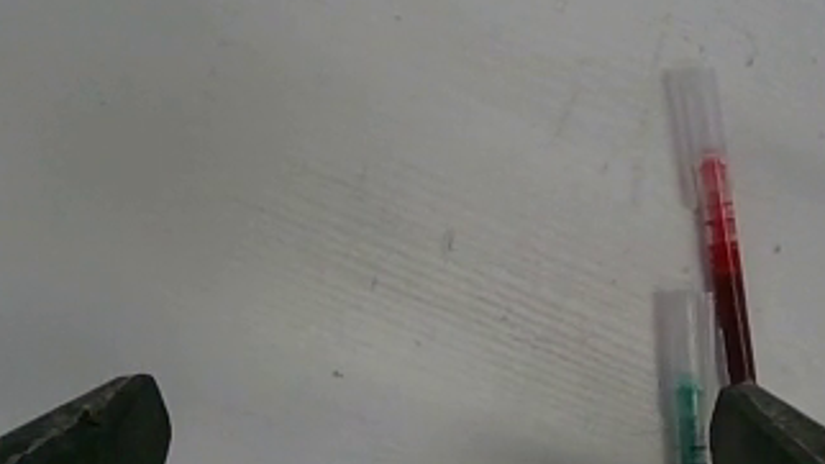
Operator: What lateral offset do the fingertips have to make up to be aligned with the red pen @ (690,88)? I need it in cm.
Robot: right 7.5 centimeters
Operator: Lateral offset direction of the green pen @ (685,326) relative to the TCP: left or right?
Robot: right
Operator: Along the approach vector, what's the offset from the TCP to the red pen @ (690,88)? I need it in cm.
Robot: approx. 17.5 centimeters
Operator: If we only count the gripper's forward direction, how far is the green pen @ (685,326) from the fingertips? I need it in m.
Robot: approx. 0.117 meters
